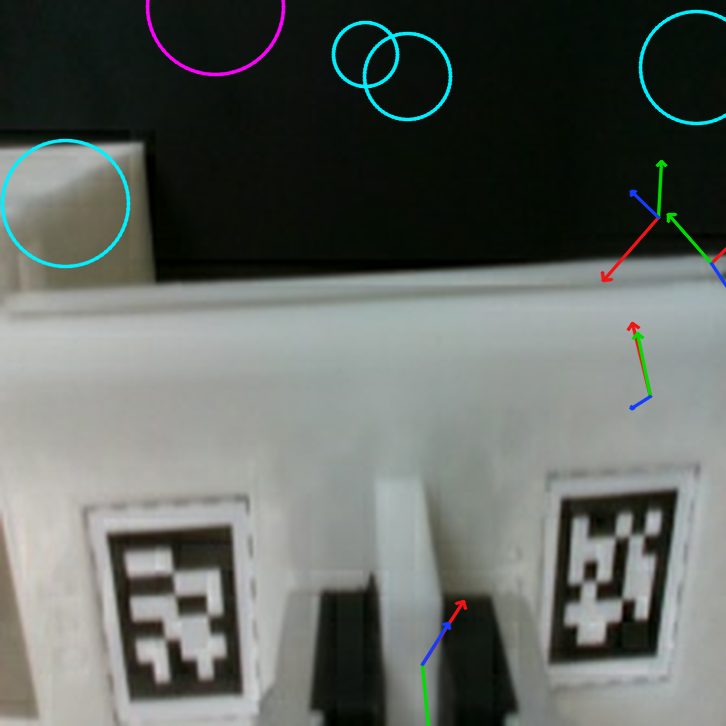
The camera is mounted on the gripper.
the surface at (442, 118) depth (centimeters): 12.6
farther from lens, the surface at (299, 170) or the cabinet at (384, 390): surface at (299, 170)
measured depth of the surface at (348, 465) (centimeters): 10.5
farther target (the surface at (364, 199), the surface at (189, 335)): surface at (364, 199)
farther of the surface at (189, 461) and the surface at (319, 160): surface at (319, 160)
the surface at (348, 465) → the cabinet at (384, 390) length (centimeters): 1.2
